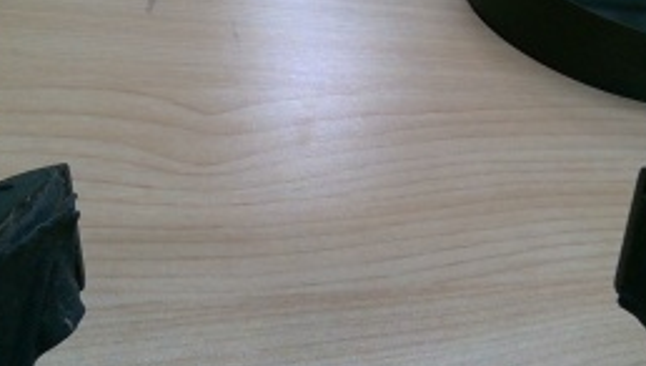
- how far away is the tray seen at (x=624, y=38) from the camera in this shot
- Maybe 9.2 inches.
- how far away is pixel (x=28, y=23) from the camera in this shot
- Maybe 8.1 inches.
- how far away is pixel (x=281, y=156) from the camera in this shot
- Maybe 7.2 inches.
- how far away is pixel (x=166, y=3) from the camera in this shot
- Maybe 9.2 inches.
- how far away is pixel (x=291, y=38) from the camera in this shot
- Maybe 9.2 inches.
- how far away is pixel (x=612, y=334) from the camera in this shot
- Maybe 6.2 inches.
